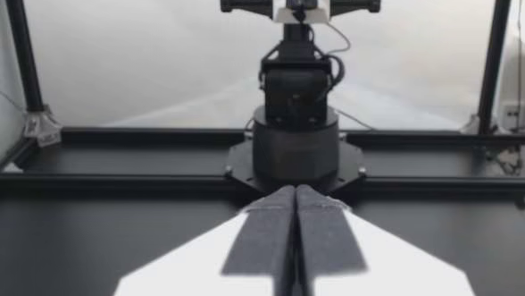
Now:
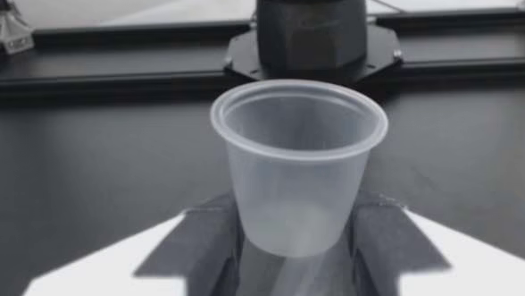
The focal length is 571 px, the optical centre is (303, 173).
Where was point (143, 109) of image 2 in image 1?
[159, 205]
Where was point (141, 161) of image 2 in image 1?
[161, 251]
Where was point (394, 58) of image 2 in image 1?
[359, 174]
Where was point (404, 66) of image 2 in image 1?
[367, 180]
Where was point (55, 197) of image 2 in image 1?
[95, 278]
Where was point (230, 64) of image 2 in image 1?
[230, 172]
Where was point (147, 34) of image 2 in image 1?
[158, 136]
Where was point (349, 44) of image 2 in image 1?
[325, 162]
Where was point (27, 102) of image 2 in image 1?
[61, 193]
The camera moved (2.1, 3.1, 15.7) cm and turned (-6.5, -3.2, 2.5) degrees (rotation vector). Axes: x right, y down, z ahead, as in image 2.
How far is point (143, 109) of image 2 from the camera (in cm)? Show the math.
Same point in image 1: (159, 205)
Lens distortion: small
With the camera's turn undone = (159, 205) rotated by (6.5, 3.2, -2.5) degrees = (193, 146)
Disparity in x = 193 - 143 = 50 px
Pixels from centre = 193 - 303 = -110 px
Depth = (focal length * move right - pixels from centre * move ahead) / disparity = (571 * 2.1 - (-110) * 15.7) / 50 = (1199.1 - (-1727)) / 50 = 2926.1 / 50 = 58.5 cm
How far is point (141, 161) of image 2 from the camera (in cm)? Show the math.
Same point in image 1: (161, 251)
Lens distortion: small
With the camera's turn undone = (161, 251) rotated by (6.5, 3.2, -2.5) degrees = (198, 190)
Disparity in x = 198 - 141 = 57 px
Pixels from centre = 198 - 303 = -105 px
Depth = (focal length * move right - pixels from centre * move ahead) / disparity = (571 * 2.1 - (-105) * 15.7) / 57 = (1199.1 - (-1648.5)) / 57 = 2847.6 / 57 = 50.0 cm
